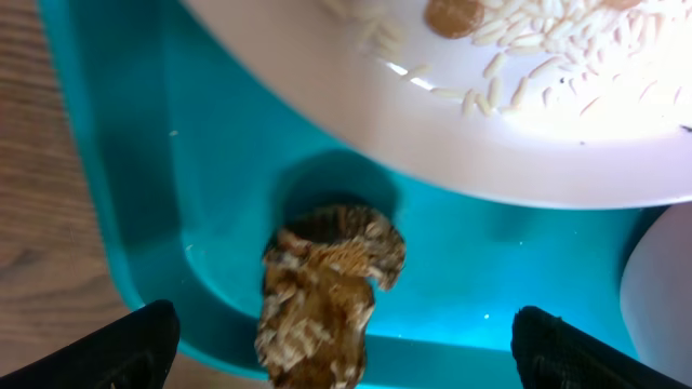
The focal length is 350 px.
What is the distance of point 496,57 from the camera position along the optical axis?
0.08m

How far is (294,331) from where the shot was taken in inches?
3.88

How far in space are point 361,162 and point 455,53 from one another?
3.5 cm

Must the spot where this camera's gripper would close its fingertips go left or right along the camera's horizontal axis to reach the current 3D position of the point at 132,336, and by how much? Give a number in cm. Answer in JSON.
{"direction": "left", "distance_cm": 4.6}

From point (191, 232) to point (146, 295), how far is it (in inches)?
0.89

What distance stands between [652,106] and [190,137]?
11.3cm

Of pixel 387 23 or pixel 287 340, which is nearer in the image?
pixel 387 23

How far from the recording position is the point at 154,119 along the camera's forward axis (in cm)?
8.7

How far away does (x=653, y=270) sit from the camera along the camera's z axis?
0.10m

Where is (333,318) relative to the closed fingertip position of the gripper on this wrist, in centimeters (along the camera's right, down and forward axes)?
(-0.3, 0.1, 0.4)

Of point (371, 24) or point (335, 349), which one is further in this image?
point (335, 349)

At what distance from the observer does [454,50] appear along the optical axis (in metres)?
0.07

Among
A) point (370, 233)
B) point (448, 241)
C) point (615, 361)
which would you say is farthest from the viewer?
point (448, 241)

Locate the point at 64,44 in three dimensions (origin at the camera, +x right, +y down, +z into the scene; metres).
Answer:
(-0.054, -0.029, 0.067)

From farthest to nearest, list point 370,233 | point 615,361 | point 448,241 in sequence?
point 448,241 → point 370,233 → point 615,361

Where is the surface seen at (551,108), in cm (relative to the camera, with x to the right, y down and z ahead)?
(4.8, -2.1, 8.2)

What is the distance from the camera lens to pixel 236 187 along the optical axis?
0.331 feet

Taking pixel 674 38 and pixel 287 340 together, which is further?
pixel 287 340

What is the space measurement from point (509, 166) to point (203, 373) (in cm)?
15.7

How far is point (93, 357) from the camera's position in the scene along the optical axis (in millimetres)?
65

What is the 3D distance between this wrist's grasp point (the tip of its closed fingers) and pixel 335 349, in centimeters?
1.3

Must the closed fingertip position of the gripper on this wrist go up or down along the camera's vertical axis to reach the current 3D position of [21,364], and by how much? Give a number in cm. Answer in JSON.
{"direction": "down", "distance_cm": 4.4}

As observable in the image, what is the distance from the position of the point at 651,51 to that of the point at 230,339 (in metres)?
0.14

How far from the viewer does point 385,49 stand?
75 mm

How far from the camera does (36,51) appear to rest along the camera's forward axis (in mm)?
84

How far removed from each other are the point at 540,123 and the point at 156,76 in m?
0.09

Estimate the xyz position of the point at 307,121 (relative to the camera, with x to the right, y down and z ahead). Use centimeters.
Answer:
(-1.0, -1.9, 8.9)
